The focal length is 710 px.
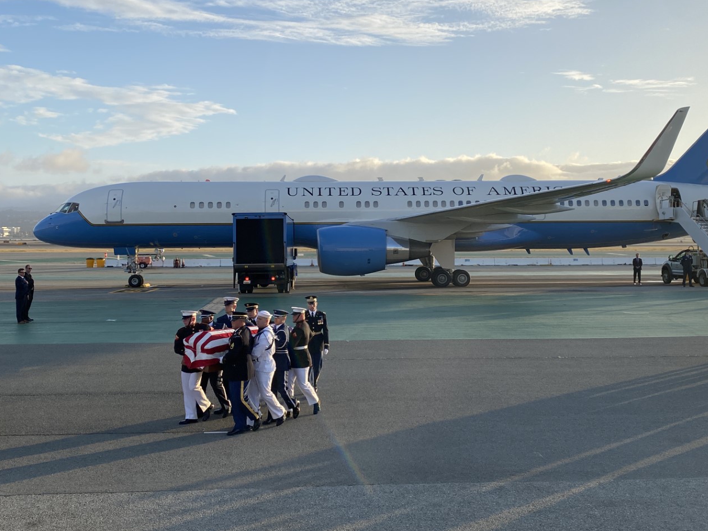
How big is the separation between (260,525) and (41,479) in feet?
9.58

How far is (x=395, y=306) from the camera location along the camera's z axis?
23.7 metres

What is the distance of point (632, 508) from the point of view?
22.5 ft

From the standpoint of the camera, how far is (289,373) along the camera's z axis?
35.5 feet

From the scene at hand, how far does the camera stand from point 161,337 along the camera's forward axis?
17.7 meters

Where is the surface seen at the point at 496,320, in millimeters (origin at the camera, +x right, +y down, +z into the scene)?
(4063, 1563, 19988)

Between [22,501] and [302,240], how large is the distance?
77.7 feet

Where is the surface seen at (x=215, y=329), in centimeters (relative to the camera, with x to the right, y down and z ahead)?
(-210, 97, 1086)

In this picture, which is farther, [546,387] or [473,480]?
[546,387]

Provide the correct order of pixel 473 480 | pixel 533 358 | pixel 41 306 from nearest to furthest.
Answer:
pixel 473 480 < pixel 533 358 < pixel 41 306

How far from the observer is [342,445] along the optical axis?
9056 millimetres

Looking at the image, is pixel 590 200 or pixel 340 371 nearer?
pixel 340 371

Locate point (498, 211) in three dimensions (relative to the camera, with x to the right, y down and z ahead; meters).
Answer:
(5.77, -2.18, 27.90)

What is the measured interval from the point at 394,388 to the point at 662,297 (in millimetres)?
17789

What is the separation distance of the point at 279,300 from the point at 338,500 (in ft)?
57.7

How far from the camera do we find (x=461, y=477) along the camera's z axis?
7.80m

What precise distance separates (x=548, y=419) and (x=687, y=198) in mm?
26125

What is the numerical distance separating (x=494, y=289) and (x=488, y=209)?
143 inches

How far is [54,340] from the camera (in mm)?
17472

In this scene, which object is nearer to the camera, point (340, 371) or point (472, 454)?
point (472, 454)

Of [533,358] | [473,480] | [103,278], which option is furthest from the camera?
[103,278]

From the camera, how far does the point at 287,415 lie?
34.8 feet

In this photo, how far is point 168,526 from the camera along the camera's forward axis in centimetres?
667
